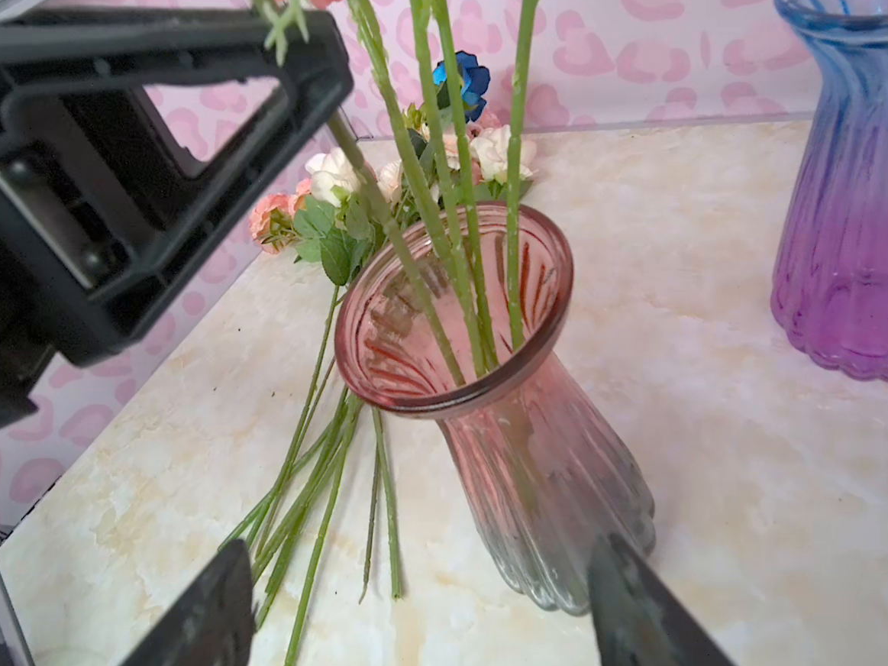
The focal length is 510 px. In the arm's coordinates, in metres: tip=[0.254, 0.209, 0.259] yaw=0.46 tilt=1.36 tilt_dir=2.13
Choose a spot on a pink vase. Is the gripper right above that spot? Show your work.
Pink vase: pixel (547, 471)
Going straight down, the gripper lands: below the picture
Error right in the picture ≈ 0.006 m
Error up in the picture ≈ 0.080 m
Picture right, in the arm's axes = (cos(yaw), sin(yaw)) = (cos(0.46), sin(0.46)) = (0.896, 0.444)
Picture up, in the arm's axes = (-sin(yaw), cos(yaw)) = (-0.444, 0.896)
Move = error right × picture right + error up × picture up = 0.006 × (0.896, 0.444) + 0.080 × (-0.444, 0.896) = (-0.030, 0.074) m
Target = tip + move = (0.254, 0.209) + (-0.030, 0.074) = (0.224, 0.283) m
Length of the move = √((-0.030)² + 0.074²) = 0.080 m
Lined up (within 0.02 m)? 0.080 ≥ 0.02, so no
